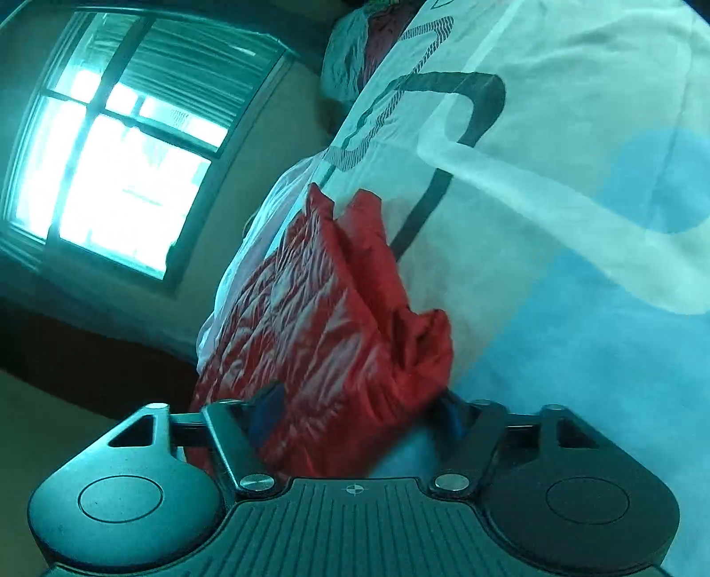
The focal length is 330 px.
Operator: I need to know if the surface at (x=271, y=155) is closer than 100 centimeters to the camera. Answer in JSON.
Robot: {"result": false}
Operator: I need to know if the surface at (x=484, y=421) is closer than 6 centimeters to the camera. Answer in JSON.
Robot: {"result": false}
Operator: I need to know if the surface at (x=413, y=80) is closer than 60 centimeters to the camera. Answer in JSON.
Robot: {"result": true}
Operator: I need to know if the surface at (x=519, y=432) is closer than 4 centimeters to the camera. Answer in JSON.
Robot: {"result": false}
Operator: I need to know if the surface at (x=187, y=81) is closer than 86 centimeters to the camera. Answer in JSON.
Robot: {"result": false}
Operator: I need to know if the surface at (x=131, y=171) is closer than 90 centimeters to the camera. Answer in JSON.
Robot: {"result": false}
